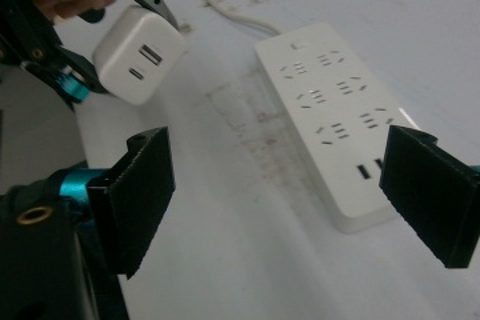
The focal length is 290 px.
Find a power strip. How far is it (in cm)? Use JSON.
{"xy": [343, 110], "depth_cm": 24.0}
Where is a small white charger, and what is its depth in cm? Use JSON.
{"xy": [142, 47], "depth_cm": 15.5}
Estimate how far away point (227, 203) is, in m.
0.24
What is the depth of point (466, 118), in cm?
25.2
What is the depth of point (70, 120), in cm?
133.0
